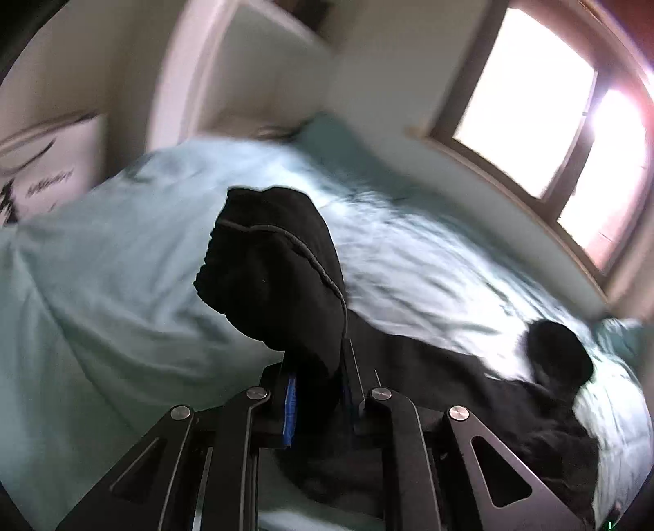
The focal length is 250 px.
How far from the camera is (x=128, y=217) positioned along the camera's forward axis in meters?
0.26

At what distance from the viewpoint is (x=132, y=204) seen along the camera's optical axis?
10.76 inches

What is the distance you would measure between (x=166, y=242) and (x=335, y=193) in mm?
451

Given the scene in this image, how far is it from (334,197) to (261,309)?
1.786ft

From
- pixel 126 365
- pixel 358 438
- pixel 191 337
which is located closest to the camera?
pixel 358 438

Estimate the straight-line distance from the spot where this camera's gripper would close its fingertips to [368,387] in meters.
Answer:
0.05

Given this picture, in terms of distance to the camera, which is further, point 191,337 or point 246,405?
point 191,337

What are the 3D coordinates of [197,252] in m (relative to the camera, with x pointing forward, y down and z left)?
(0.275, -0.029, 0.150)

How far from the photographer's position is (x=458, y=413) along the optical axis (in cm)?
6.2

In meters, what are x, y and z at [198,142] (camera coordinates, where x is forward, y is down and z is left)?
(0.440, -0.290, 0.267)

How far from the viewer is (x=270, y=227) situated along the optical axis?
0.10m

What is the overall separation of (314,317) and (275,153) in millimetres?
649

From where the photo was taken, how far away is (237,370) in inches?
7.83

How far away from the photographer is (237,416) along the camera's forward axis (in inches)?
2.52

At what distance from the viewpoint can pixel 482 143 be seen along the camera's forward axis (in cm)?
73.9

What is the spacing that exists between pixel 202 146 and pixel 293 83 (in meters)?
0.58

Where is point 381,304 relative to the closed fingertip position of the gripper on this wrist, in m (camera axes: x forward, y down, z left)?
(0.217, 0.003, -0.083)

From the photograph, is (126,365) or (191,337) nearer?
(126,365)

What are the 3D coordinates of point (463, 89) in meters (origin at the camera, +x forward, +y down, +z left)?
(0.636, -0.700, -0.526)

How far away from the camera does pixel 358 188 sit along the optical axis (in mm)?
718

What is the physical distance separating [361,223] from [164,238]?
38.9 centimetres

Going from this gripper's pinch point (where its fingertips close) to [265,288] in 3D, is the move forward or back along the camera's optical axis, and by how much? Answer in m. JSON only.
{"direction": "back", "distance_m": 0.038}

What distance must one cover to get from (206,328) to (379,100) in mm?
870

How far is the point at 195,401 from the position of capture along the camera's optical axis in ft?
0.54

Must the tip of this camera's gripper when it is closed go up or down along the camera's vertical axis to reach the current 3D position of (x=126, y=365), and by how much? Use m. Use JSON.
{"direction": "down", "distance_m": 0.039}

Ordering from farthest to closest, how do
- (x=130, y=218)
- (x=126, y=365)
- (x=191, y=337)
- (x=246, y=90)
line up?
(x=246, y=90) → (x=130, y=218) → (x=191, y=337) → (x=126, y=365)
